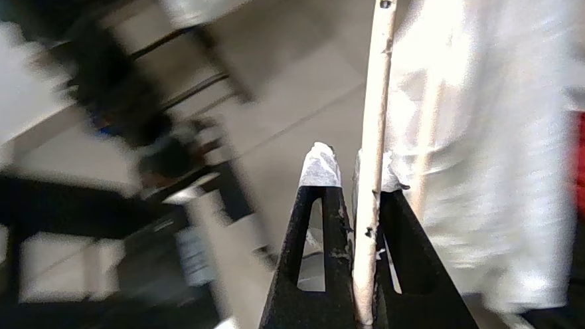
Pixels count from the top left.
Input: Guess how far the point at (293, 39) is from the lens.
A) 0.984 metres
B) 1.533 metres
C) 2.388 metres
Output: B)
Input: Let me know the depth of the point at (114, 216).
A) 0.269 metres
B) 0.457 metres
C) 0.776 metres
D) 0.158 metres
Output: A)
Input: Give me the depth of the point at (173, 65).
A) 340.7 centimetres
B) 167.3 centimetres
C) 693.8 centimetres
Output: B)
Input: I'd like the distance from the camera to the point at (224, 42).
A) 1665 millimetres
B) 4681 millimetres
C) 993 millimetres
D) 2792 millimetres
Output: A)
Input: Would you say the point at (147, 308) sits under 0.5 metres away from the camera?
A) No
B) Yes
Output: B)
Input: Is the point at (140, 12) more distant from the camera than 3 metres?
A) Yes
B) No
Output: B)
